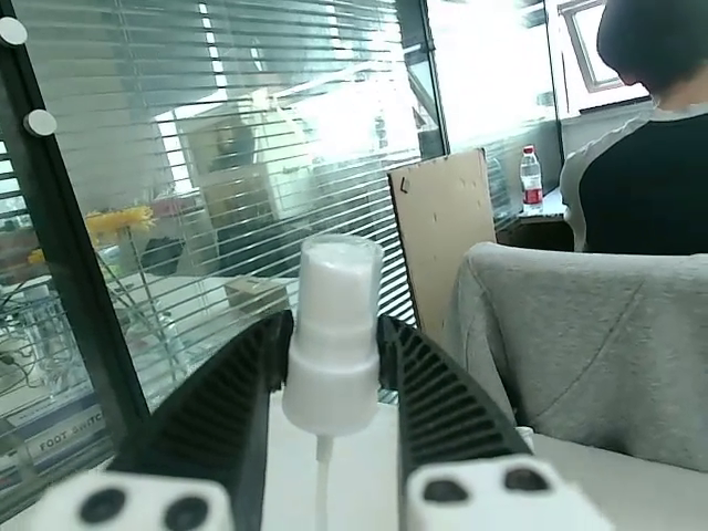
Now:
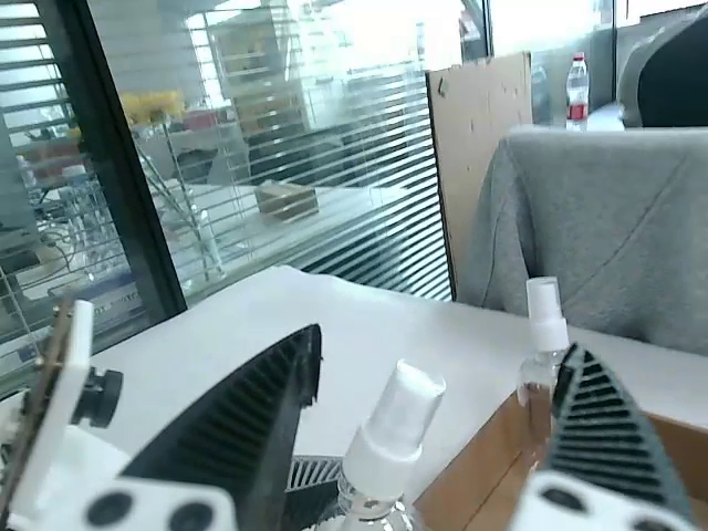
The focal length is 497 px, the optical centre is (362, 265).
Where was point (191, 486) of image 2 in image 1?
on the gripper
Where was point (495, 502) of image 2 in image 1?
out of view
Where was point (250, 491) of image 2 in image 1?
on the gripper
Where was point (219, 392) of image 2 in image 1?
on the gripper
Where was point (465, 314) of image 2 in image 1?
hidden
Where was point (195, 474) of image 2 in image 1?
on the gripper
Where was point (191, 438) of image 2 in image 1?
on the gripper
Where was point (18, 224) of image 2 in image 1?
out of view
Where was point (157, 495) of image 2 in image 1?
on the gripper
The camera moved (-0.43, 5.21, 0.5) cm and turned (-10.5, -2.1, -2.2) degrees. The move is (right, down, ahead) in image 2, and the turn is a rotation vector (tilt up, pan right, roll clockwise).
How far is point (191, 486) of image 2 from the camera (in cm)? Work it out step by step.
In image 1: it moves with the camera, so can't triangulate
Depth ≈ 7.6 cm
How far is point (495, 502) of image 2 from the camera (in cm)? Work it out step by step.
In image 1: out of view, so can't triangulate
Depth ≈ 33.9 cm
